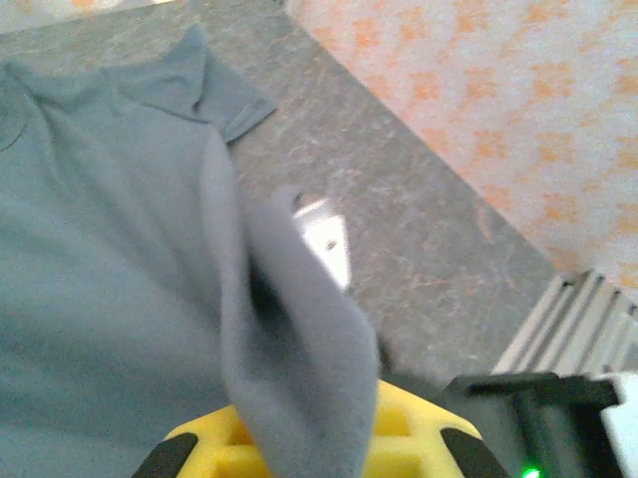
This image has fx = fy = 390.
<question>How far is the patterned wall at x=498, y=100 from me, looking through this camera? Report lengths in cm. Number only.</question>
<answer>56.8</answer>
<question>For this image, determine the depth of pixel x=200, y=75. Report lengths in cm. Number only.</question>
<answer>54.7</answer>
<question>Distance of the t-shirt at x=100, y=249 relative to pixel x=490, y=335? Report lengths in cm. Number only.</question>
<answer>45.3</answer>
<question>I need to know: is pixel x=317, y=37 nearer the camera than the t-shirt at x=100, y=249 is? True or false?</question>
<answer>false</answer>
<question>So how far away from us is pixel x=443, y=346 in this picture? Report lengths in cm. Number only.</question>
<answer>45.2</answer>
<question>distance from camera to pixel x=63, y=241? Report lengths in cm. Number only.</question>
<answer>37.9</answer>
<question>Estimate the distance between the camera and pixel x=490, y=335. Report lengths in cm. Number only.</question>
<answer>47.9</answer>
